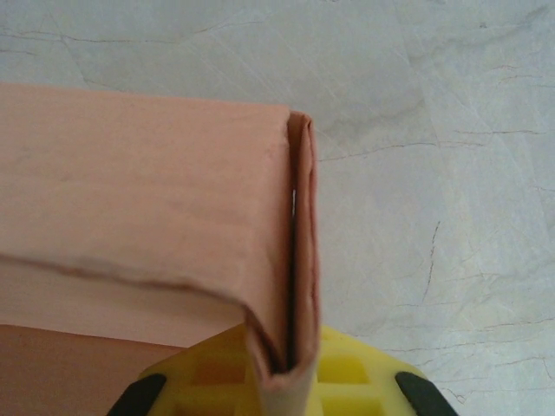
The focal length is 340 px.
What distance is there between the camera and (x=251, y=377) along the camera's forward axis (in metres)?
0.065

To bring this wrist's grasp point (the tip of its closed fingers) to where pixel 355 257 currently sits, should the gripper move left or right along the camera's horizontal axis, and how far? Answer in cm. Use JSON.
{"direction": "right", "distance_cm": 4.2}

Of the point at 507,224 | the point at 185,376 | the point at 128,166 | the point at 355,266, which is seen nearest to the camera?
the point at 185,376

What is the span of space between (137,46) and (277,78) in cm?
6.3

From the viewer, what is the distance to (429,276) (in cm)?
19.3

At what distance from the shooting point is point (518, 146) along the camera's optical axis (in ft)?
0.651

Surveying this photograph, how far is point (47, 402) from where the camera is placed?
0.146m

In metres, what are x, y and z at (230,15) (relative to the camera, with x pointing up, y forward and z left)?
(0.087, 0.152, 0.019)

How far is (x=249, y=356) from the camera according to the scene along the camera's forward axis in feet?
0.230

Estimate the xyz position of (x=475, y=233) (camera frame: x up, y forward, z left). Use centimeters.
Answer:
(-1.4, 19.7, -11.8)

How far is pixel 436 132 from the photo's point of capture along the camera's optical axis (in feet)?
0.604

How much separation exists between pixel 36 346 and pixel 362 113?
18.1cm

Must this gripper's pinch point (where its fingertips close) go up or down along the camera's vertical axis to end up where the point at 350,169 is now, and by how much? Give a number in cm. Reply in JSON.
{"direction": "up", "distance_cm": 5.5}

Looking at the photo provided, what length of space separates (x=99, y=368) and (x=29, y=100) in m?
0.116

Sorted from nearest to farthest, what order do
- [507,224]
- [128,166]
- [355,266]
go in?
[128,166]
[355,266]
[507,224]

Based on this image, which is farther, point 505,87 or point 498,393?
point 498,393

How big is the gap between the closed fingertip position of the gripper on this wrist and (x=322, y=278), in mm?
87

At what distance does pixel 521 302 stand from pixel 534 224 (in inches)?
1.95

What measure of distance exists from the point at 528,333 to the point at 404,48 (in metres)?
0.193

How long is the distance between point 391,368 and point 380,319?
0.133 m

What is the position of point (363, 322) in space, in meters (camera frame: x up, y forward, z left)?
(-0.062, 0.186, -0.049)

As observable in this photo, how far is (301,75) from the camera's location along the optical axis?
0.163 metres

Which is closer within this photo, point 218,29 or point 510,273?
point 218,29

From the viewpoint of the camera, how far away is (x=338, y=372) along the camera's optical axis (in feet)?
0.233

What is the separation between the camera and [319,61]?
0.164 meters

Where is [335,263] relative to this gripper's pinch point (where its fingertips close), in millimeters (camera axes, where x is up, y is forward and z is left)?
(7, 85, -31)

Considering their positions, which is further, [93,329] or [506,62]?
[506,62]
